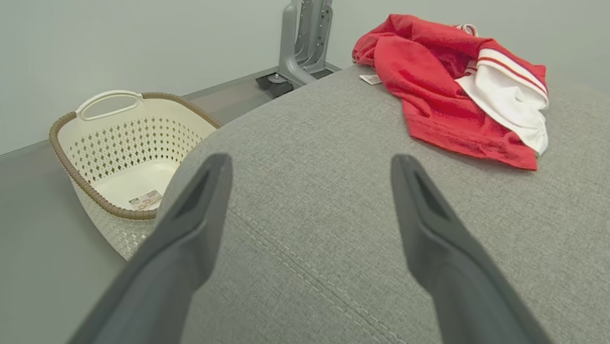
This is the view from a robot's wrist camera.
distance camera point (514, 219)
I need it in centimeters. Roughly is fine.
28 centimeters
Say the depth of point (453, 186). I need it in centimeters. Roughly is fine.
30 centimeters
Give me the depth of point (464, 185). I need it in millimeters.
300 millimeters
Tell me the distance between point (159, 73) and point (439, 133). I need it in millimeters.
628 millimeters
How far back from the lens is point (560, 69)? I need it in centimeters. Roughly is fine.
76 centimeters
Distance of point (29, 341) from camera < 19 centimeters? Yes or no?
no
